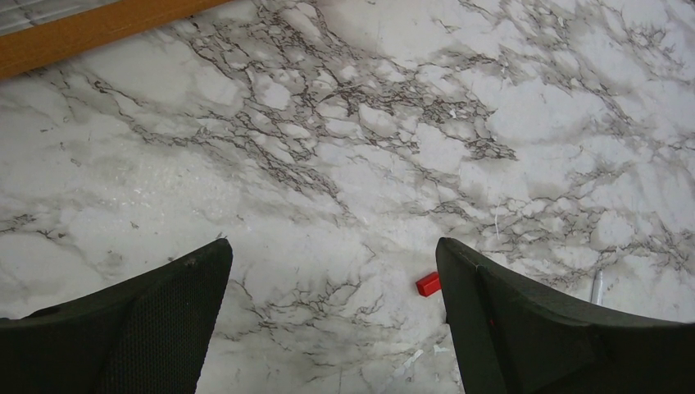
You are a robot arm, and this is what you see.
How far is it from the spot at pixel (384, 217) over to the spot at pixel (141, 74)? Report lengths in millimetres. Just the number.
215
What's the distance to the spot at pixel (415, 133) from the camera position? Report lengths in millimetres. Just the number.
329
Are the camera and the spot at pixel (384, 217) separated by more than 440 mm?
nope
